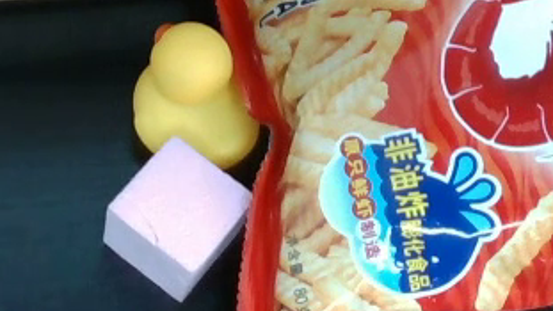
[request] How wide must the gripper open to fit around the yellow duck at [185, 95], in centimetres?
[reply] 3.9
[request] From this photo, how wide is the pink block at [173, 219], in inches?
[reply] 1.5
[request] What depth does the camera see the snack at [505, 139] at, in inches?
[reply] 13.2
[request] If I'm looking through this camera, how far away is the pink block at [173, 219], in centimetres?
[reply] 36.3
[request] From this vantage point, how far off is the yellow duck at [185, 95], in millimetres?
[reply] 388
